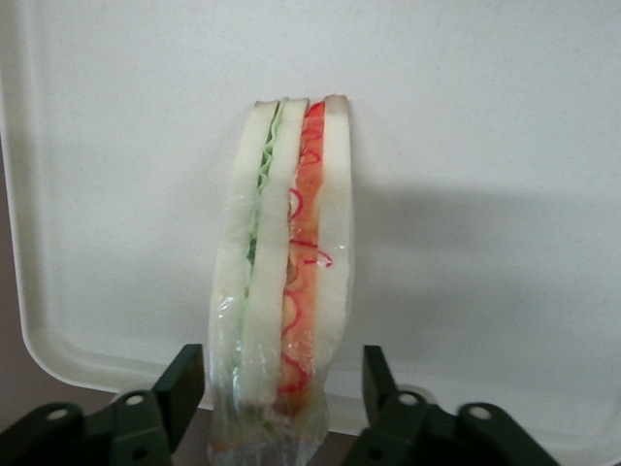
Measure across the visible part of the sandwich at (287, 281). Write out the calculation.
True size ≈ 5.2 cm
Endpoints: (212, 274), (352, 288)
Size in pixels = sqrt((352 - 212)^2 + (288 - 274)^2) = 141 px
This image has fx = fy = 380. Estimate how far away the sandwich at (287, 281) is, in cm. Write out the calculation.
Distance from the camera = focal length * true size / size in pixels = 380 * 5.2 / 141 = 14.0 cm
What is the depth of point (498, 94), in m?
0.176
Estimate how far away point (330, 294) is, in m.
0.132
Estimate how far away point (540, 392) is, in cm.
22.6
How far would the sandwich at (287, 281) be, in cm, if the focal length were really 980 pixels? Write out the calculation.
Distance from the camera = focal length * true size / size in pixels = 980 * 5.2 / 141 = 36.1 cm
